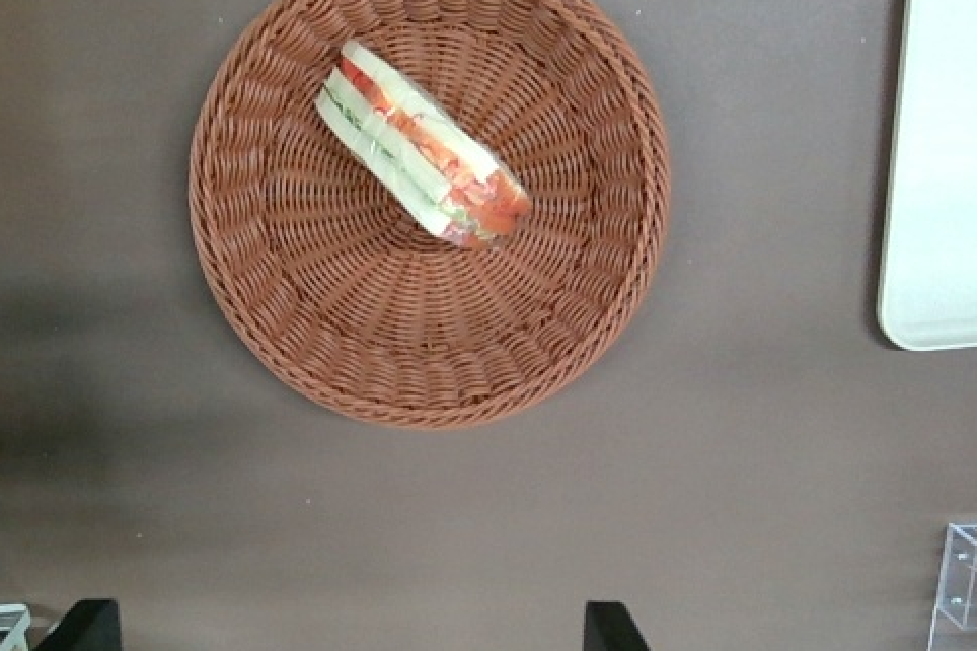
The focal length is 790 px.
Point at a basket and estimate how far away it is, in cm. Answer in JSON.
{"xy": [396, 325], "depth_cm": 54.6}
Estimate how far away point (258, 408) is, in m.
0.58
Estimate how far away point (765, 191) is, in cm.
53.6
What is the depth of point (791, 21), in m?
0.50
